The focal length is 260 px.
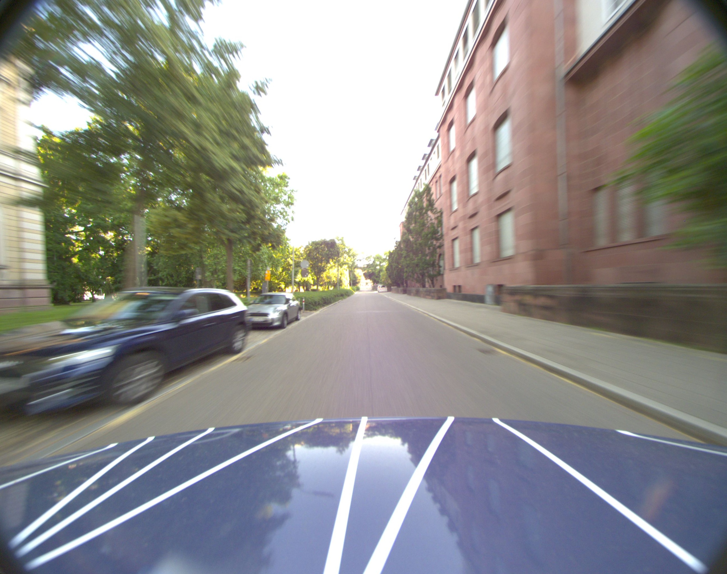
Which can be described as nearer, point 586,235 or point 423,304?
point 586,235

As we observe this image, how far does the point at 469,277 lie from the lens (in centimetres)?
1663

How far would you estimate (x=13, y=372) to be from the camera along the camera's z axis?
2858mm

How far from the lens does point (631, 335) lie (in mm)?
5568

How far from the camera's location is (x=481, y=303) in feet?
48.8

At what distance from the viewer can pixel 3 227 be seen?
13663mm

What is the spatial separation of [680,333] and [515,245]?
759 centimetres

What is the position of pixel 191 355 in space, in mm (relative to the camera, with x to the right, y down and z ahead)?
(-3226, 1220, 4753)

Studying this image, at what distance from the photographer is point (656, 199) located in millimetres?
4391

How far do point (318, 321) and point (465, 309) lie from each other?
309 inches

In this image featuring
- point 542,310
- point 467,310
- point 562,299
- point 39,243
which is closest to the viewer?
point 562,299

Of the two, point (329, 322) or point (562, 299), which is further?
point (329, 322)

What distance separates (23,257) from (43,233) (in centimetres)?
185

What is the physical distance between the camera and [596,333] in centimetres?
642

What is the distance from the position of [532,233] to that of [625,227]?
2755mm

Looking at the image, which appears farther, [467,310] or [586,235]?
[467,310]

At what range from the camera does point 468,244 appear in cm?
1695

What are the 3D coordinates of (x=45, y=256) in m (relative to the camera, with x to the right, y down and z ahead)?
(-19.27, -2.03, 15.38)

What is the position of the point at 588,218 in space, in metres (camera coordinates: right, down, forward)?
(8.84, -2.82, 10.08)

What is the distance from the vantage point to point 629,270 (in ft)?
27.7

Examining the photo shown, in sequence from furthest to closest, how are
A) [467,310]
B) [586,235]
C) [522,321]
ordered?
[467,310]
[586,235]
[522,321]

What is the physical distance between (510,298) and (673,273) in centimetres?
429

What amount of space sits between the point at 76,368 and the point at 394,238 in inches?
1748
